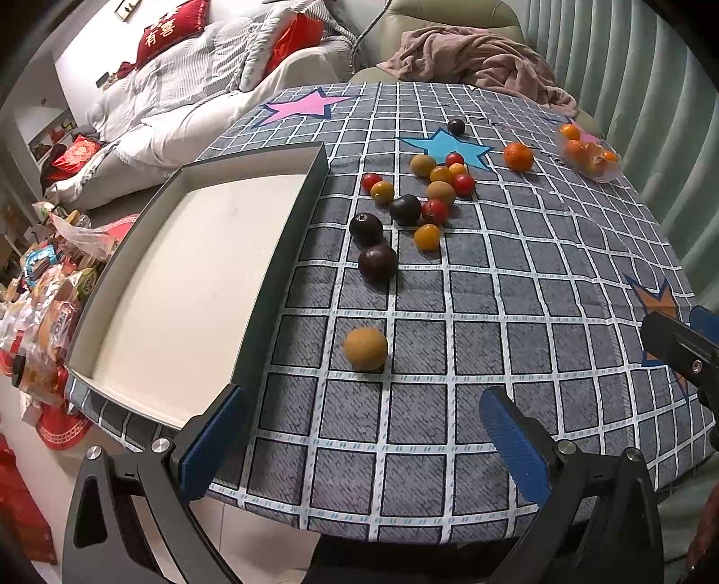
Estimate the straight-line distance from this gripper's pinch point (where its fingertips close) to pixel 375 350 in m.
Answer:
0.03

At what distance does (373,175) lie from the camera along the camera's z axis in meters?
0.25

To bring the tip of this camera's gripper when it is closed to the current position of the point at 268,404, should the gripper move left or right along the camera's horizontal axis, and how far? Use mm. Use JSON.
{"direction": "left", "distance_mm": 58}

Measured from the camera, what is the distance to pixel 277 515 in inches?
4.68

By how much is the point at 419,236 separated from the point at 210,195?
25.2 cm

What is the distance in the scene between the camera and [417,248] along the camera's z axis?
8.41 inches

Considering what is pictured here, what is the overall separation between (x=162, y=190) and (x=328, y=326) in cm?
28.5

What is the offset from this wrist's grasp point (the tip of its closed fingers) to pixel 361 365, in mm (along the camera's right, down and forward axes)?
(0, -2, 25)

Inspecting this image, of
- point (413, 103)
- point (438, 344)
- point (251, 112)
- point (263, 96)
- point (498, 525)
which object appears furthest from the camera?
point (263, 96)

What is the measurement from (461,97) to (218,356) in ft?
2.04

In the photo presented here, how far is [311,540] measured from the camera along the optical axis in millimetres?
517

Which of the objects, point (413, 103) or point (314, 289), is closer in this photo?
point (314, 289)

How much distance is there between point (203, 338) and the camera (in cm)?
18.1

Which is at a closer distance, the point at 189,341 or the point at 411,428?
the point at 411,428

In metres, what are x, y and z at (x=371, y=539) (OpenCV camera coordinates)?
(0.005, 0.125, 0.111)

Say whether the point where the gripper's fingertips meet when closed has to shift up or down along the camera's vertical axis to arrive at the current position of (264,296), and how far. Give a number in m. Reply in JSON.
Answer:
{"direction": "up", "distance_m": 0.041}

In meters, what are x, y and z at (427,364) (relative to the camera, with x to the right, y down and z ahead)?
(0.040, 0.035, 0.166)

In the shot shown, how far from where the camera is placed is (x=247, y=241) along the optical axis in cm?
22.9

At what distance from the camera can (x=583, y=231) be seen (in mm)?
215

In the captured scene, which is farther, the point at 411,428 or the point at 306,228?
the point at 306,228

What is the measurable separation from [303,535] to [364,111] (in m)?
0.94

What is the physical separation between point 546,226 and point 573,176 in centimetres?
16.8

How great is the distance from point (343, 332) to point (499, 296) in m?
0.12

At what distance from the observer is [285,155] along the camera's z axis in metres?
0.27

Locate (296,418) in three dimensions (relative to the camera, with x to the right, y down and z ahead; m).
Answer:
(-0.039, 0.065, 0.152)

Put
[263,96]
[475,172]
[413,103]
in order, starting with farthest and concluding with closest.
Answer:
1. [263,96]
2. [413,103]
3. [475,172]

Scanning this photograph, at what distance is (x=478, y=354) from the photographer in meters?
0.17
